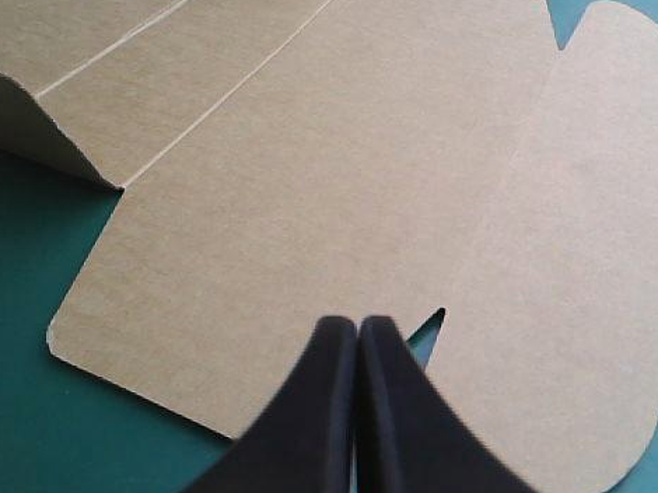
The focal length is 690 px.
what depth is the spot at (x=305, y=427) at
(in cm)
~8.5 cm
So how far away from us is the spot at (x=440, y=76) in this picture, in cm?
~47.5 cm
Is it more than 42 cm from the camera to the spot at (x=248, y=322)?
No
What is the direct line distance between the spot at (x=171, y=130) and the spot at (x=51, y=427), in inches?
~7.6 in
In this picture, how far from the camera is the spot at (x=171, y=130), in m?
~0.416 m
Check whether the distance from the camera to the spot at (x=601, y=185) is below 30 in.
Yes
